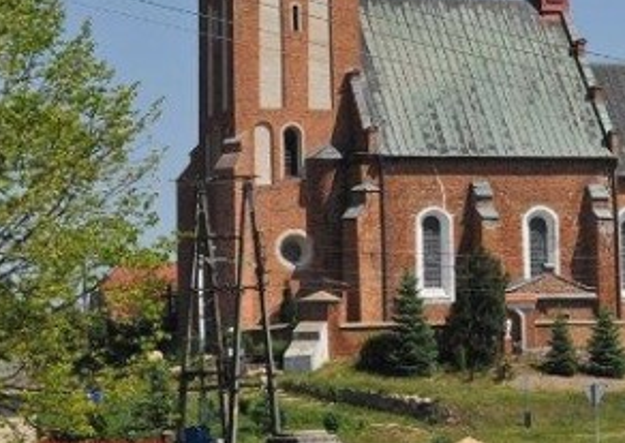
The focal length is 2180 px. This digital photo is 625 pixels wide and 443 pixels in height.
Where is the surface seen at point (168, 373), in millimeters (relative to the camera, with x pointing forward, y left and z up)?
(51179, 3370, -3545)

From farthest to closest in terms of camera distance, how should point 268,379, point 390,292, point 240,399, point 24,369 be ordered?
1. point 390,292
2. point 240,399
3. point 268,379
4. point 24,369

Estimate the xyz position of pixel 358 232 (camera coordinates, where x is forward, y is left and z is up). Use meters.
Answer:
(63.75, -1.34, -0.31)

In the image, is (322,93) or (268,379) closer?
(268,379)

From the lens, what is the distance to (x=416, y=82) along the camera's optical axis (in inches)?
2631

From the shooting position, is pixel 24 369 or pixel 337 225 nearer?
pixel 24 369

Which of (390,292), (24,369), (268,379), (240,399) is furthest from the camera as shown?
(390,292)

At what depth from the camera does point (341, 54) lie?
6568 centimetres

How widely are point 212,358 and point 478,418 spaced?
10.3 m

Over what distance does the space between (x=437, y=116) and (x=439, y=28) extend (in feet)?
11.4

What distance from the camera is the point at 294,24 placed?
214 ft

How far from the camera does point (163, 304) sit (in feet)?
67.8

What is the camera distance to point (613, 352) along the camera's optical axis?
200 ft

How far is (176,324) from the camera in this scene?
71341 millimetres

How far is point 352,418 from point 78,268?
33075 millimetres

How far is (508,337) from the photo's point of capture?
204 feet

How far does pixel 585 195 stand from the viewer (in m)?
67.8

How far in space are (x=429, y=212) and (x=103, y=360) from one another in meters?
45.8

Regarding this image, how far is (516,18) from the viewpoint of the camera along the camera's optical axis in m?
70.4

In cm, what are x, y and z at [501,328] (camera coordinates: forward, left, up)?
(6114, -531, -300)

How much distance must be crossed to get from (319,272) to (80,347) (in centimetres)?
4505

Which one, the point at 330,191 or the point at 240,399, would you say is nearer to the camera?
the point at 240,399

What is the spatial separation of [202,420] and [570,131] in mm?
25767
